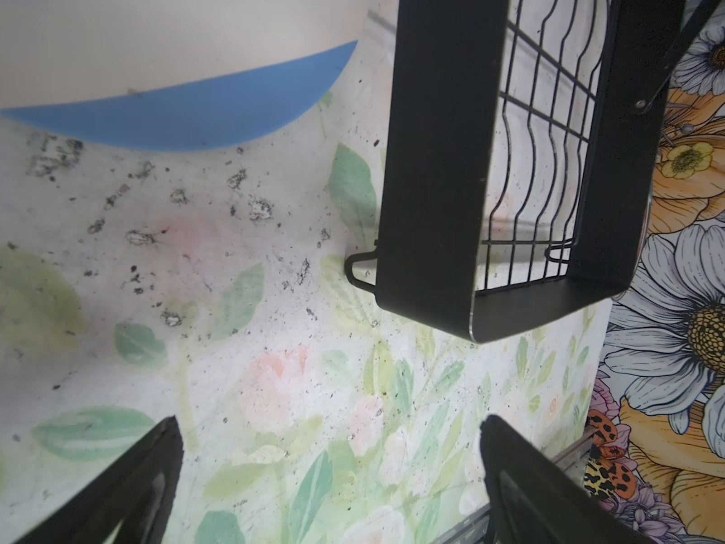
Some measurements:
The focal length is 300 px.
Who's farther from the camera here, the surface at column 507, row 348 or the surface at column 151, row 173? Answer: surface at column 507, row 348
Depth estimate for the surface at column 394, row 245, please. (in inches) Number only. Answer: 5.5
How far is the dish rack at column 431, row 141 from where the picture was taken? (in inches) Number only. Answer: 4.9
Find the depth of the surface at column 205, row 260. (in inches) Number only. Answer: 4.8
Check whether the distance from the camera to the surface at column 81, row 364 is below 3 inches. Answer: No
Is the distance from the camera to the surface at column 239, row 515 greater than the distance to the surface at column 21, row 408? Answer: Yes
